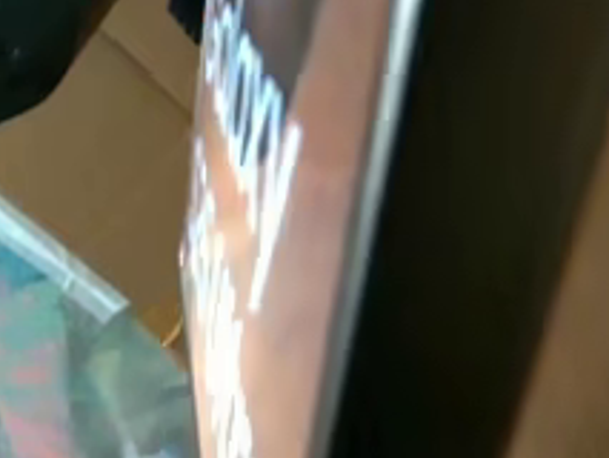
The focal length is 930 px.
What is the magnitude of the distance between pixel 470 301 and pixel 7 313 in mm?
1015

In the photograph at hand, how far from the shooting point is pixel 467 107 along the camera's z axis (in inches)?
1.54

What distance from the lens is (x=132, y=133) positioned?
3.059 ft

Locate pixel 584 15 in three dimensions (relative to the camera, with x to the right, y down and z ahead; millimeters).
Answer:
(11, -8, 38)

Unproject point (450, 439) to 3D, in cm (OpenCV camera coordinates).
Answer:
(0.7, 1.0, 4.3)

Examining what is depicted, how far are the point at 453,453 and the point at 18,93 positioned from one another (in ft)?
0.771

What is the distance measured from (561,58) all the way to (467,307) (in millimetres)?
11

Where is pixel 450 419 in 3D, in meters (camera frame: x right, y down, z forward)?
(0.007, 0.009, 0.042)

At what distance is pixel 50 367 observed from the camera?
1.025 m

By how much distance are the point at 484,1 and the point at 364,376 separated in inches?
0.66

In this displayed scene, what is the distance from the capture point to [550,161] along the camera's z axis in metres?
0.040

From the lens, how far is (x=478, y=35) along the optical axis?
3.8cm

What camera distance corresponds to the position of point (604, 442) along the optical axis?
50.0 cm

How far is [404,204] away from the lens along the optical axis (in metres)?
0.041

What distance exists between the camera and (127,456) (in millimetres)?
1073

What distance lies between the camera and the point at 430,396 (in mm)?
42
